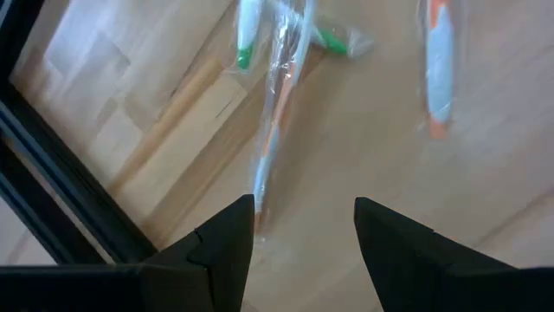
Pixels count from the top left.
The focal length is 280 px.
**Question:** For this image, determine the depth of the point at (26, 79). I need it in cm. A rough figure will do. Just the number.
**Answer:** 24

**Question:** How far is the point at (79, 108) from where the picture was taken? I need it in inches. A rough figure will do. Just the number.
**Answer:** 9

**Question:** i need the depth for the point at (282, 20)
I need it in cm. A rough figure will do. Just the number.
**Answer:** 16

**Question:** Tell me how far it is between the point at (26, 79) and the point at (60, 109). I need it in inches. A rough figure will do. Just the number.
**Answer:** 2

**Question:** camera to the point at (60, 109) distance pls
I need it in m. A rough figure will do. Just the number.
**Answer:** 0.24

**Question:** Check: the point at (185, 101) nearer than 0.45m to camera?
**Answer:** yes

